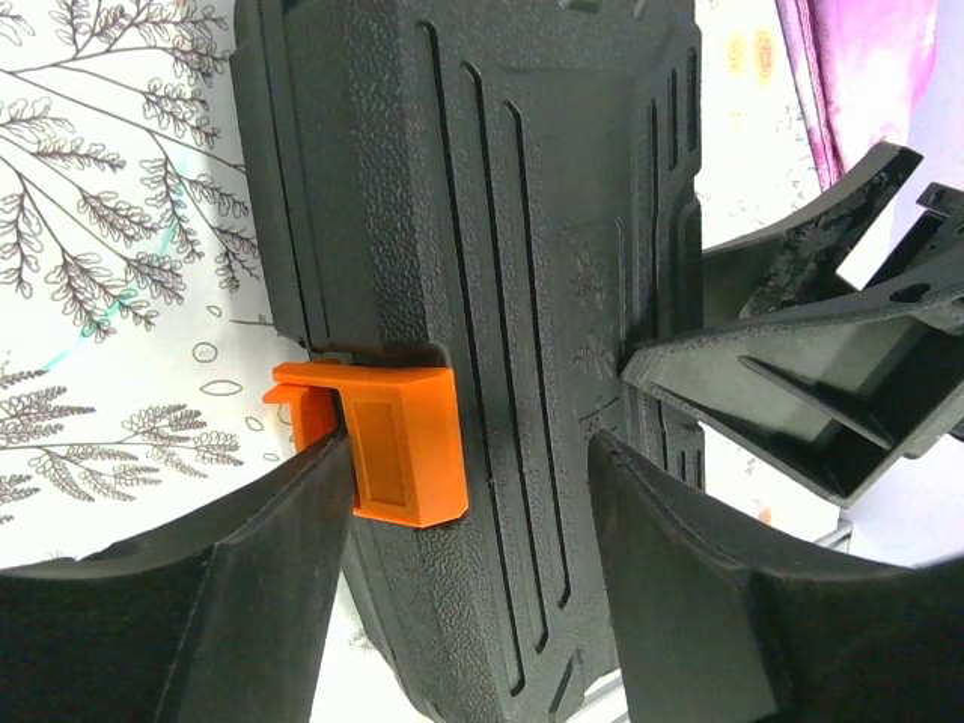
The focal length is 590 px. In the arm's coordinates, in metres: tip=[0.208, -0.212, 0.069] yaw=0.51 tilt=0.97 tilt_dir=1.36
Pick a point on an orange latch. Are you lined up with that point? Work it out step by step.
Orange latch: pixel (399, 410)
Spot straight below the gripper: (470, 442)
Offset right in the image ~ -0.025 m
Offset up in the image ~ 0.014 m
Image right, in the arm's axes = (cos(yaw), sin(yaw)) = (cos(0.51), sin(0.51)) = (0.873, 0.488)
Image up, in the arm's axes = (-sin(yaw), cos(yaw)) = (-0.488, 0.873)
Move = offset right * image right + offset up * image up = -0.025 * (0.873, 0.488) + 0.014 * (-0.488, 0.873) = (-0.029, 0.000) m
New position = tip + move = (0.208, -0.212) + (-0.029, 0.000) = (0.179, -0.212) m
Distance to move = sqrt((-0.029)**2 + 0.000**2) = 0.029 m
Lined up (within 0.02 m)? 0.029 >= 0.02, so no
